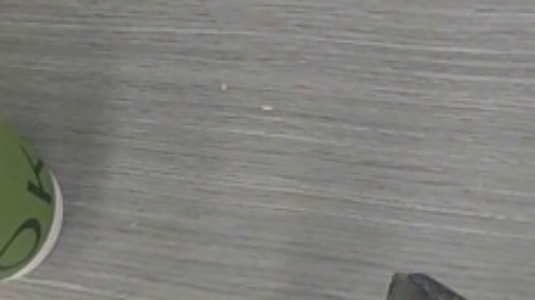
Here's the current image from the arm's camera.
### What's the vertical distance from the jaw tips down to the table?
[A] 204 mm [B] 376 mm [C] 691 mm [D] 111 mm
A

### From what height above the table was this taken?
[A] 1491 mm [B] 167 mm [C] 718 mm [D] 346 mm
D

